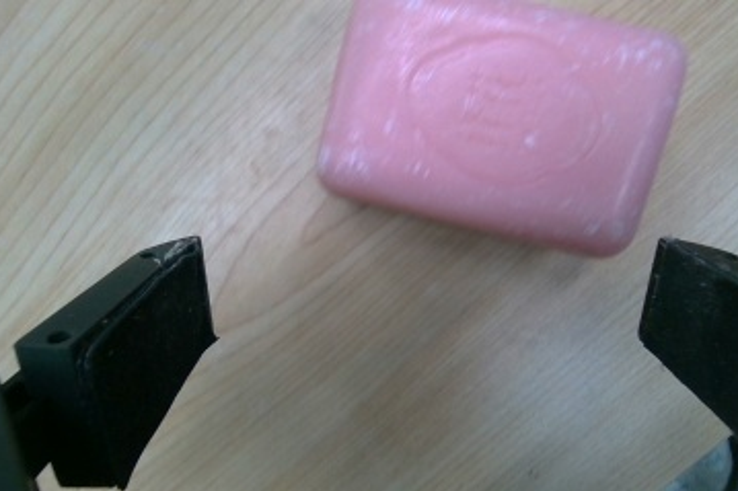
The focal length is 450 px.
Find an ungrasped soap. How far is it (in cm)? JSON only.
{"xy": [502, 118], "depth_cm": 9.7}
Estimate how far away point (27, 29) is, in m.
0.132
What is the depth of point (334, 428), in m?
0.136
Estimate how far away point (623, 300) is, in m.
0.128
